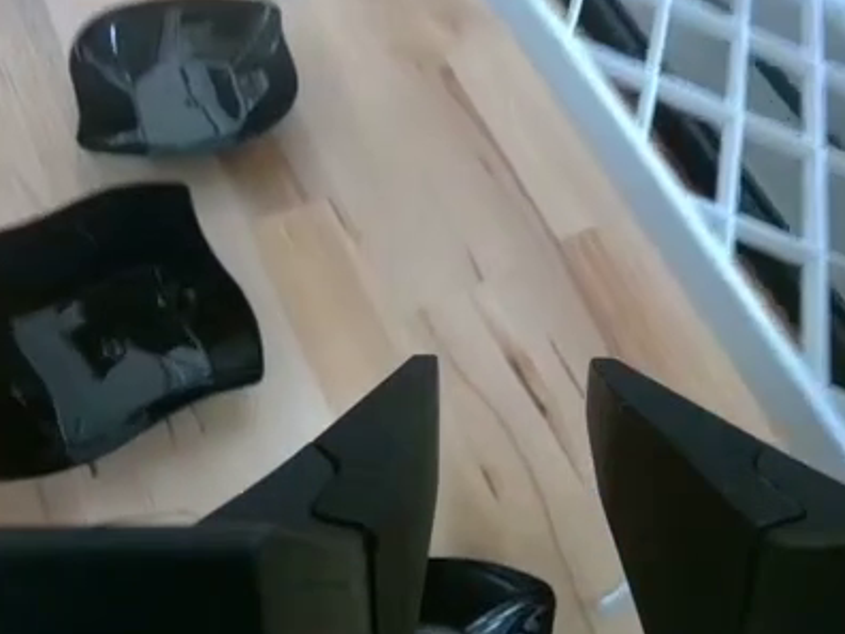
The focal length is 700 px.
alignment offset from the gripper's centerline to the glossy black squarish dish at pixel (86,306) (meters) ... left by 0.144; down by 0.048
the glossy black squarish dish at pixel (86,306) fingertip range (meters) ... 0.205
